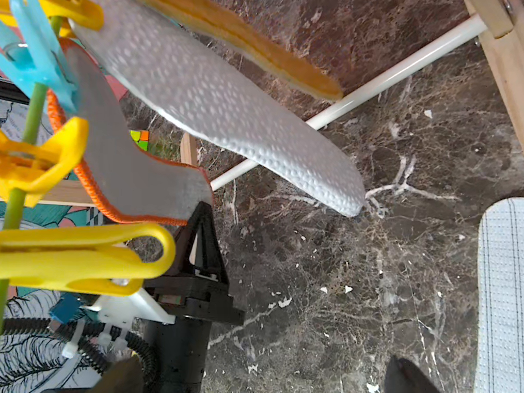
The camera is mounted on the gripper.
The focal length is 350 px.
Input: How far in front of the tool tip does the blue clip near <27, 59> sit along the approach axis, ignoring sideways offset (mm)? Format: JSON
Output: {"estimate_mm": 79}
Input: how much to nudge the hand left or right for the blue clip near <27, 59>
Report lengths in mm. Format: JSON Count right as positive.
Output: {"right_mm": -93}
